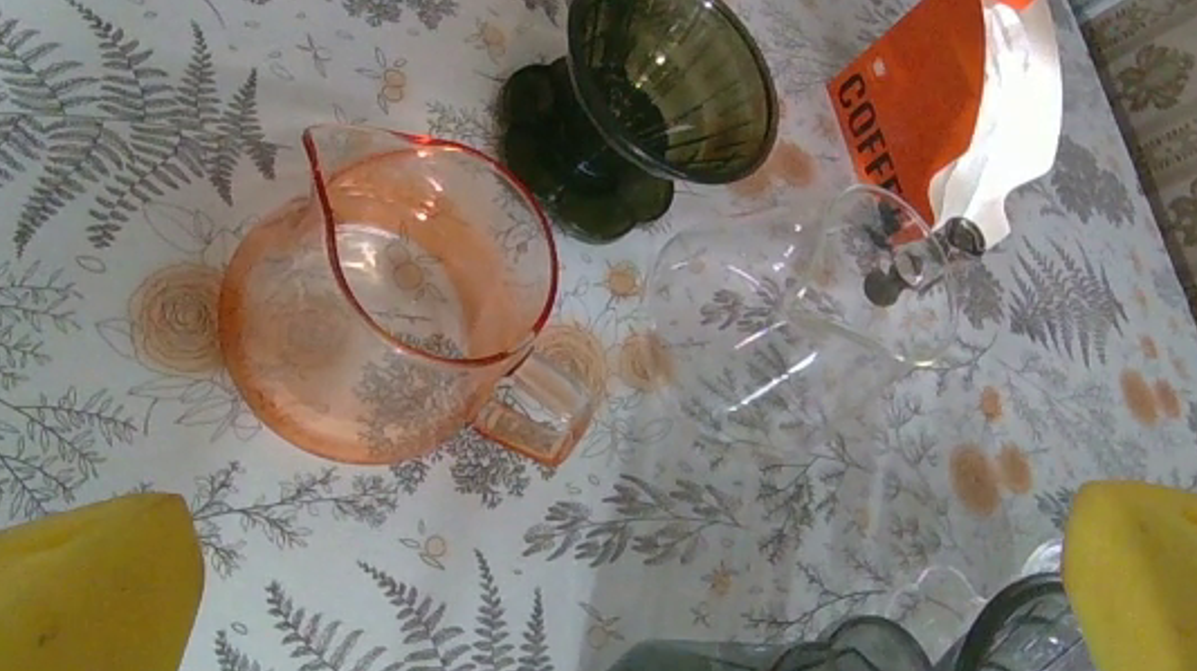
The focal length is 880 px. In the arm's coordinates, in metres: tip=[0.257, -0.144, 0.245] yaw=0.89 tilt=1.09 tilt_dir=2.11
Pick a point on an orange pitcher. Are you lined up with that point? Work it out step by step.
Orange pitcher: at (394, 308)
Where the gripper would land if lowered vertically: (206, 651)
Gap right in the image ≈ 0.043 m
Gap up in the image ≈ 0.121 m
Image right, in the arm's axes = (cos(yaw), sin(yaw)) = (cos(0.89), sin(0.89)) = (0.629, 0.777)
Image up, in the arm's axes = (-sin(yaw), cos(yaw)) = (-0.777, 0.629)
Move = gap right · image right + gap up · image up = 0.043 · (0.629, 0.777) + 0.121 · (-0.777, 0.629) = (-0.067, 0.110) m
Goal = tip + move = (0.257, -0.144) + (-0.067, 0.110) = (0.190, -0.034) m
Length of the move = √((-0.067)² + 0.110²) = 0.129 m
Lined up (within 0.02 m)? 0.129 ≥ 0.02, so no
